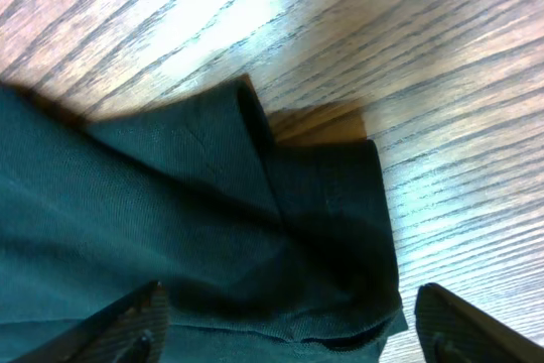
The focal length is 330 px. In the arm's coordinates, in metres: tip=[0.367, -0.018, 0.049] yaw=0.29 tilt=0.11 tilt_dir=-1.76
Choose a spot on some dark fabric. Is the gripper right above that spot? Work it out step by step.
Dark fabric: pixel (160, 196)
Where the gripper would land: (297, 208)
Gap right in the picture: about -0.057 m
Gap up in the picture: about 0.005 m
Picture right, in the arm's axes = (cos(yaw), sin(yaw)) = (cos(0.29), sin(0.29)) = (0.958, 0.286)
Picture up, in the arm's axes = (-sin(yaw), cos(yaw)) = (-0.286, 0.958)
Move = gap right * picture right + gap up * picture up = -0.057 * (0.958, 0.286) + 0.005 * (-0.286, 0.958) = (-0.056, -0.012) m
New position = tip + move = (0.367, -0.018) + (-0.056, -0.012) = (0.311, -0.030) m
Distance to move = sqrt((-0.056)^2 + (-0.012)^2) = 0.057 m
Lined up (within 0.02 m)? 0.057 >= 0.02, so no
